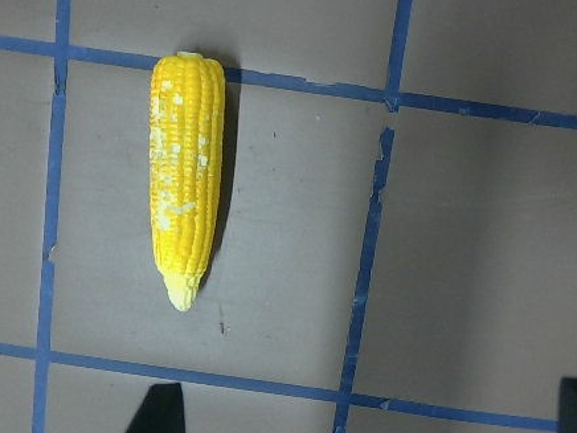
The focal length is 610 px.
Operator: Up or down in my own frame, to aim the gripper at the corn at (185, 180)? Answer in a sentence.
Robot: In the tool frame, pointing straight at the corn at (185, 180) requires the gripper to move up.
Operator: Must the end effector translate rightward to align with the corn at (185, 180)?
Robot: no
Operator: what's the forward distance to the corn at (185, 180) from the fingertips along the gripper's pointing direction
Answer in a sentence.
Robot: In the pointing direction, the distance still to close between the jaws and the corn at (185, 180) is 0.249 m.
